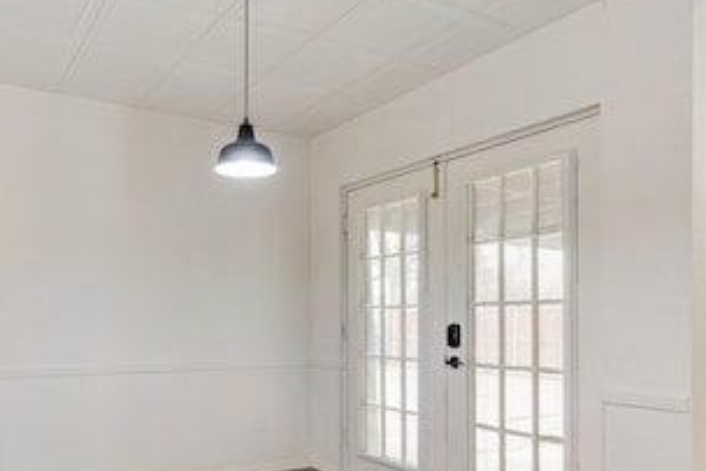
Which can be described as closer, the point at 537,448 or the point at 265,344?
the point at 537,448

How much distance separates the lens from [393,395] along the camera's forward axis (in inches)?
175

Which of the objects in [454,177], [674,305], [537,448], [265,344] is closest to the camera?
[674,305]

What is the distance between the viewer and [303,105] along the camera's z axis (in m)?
4.60

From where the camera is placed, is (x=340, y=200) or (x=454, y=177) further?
(x=340, y=200)

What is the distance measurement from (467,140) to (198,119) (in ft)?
6.71

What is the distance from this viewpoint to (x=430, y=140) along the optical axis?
425 cm

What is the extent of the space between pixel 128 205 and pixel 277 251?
1.30 m

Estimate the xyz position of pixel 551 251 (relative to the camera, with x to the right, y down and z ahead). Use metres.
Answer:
(1.02, 0.12, 3.54)

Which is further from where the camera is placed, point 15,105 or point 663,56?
point 15,105

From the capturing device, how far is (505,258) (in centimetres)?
377

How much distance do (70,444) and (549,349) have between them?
3.12 meters

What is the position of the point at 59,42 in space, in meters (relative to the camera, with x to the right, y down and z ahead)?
(-1.68, -1.08, 3.39)

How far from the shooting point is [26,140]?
3.96 metres

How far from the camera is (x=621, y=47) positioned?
327 centimetres

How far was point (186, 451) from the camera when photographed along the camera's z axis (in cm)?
437

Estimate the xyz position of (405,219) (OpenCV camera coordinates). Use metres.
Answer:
(0.33, -0.09, 4.49)

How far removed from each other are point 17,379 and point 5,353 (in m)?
0.19

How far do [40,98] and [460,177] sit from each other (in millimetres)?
2849

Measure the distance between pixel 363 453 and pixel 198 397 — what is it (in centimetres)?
134

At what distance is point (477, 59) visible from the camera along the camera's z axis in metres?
3.96

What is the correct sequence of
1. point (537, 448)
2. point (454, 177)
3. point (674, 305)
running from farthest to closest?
1. point (454, 177)
2. point (537, 448)
3. point (674, 305)

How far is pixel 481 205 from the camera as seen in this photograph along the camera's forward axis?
3.94 meters
